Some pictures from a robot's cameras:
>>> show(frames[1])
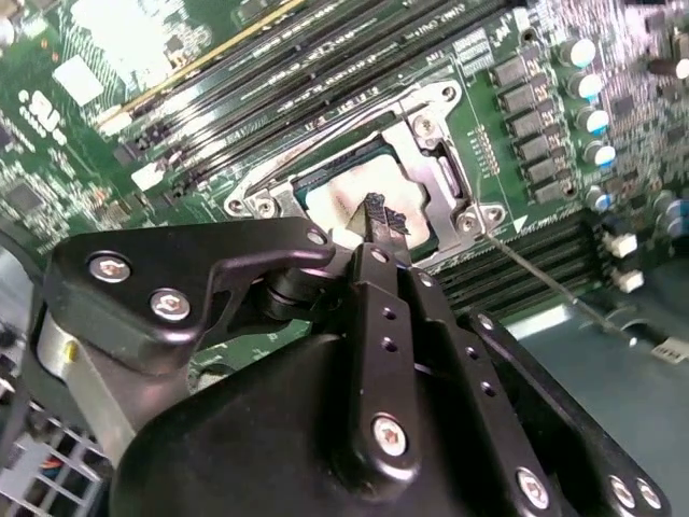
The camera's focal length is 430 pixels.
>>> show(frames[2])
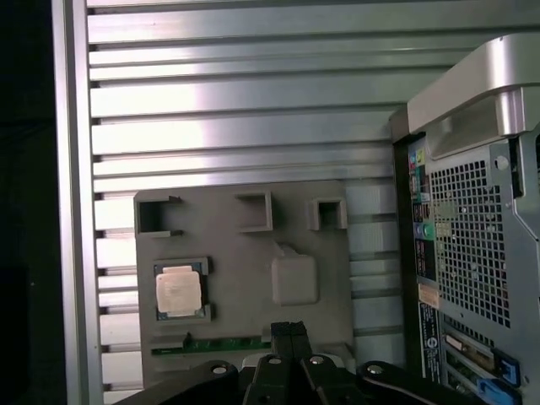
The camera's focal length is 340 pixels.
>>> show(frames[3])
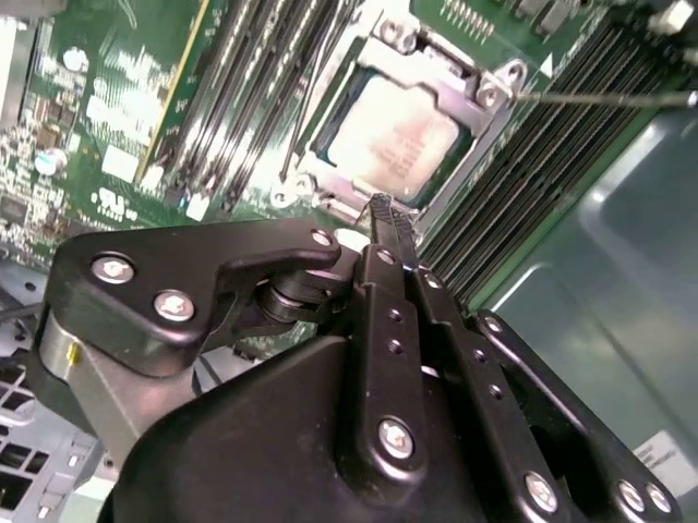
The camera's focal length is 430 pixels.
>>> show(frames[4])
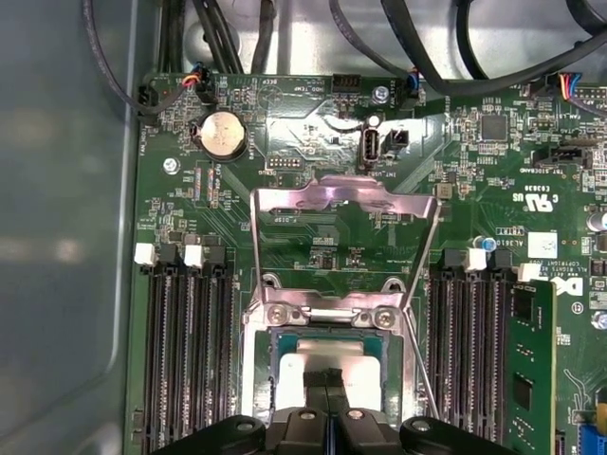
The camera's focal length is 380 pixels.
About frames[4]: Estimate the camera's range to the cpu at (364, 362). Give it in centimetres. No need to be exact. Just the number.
16
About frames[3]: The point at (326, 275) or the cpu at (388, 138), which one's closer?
point at (326, 275)
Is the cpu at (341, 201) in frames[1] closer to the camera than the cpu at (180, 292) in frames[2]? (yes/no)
Yes.
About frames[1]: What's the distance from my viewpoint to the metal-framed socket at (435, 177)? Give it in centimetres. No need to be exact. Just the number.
16
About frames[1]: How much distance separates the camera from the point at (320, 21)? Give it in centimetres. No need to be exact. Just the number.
14
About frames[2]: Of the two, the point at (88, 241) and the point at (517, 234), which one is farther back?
point at (88, 241)
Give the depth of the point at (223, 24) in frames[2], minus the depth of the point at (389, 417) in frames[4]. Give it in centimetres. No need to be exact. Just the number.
20
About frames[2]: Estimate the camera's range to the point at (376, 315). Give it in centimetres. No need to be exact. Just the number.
35
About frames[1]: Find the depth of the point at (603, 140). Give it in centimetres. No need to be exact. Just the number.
17
